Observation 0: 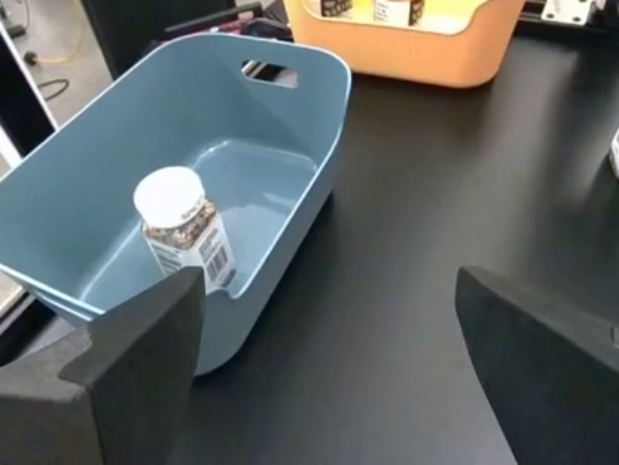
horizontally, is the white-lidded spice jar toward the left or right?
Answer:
left
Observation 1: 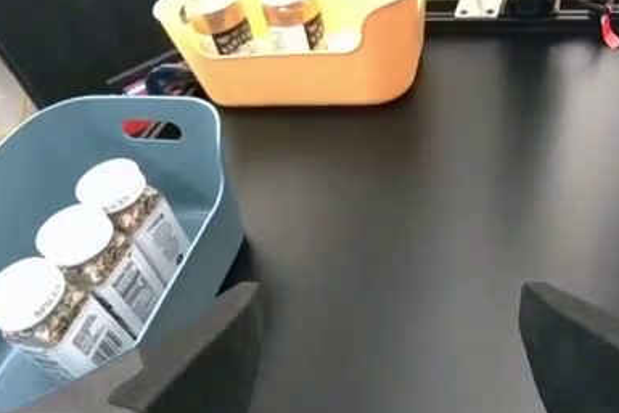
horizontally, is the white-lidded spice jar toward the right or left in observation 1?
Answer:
left
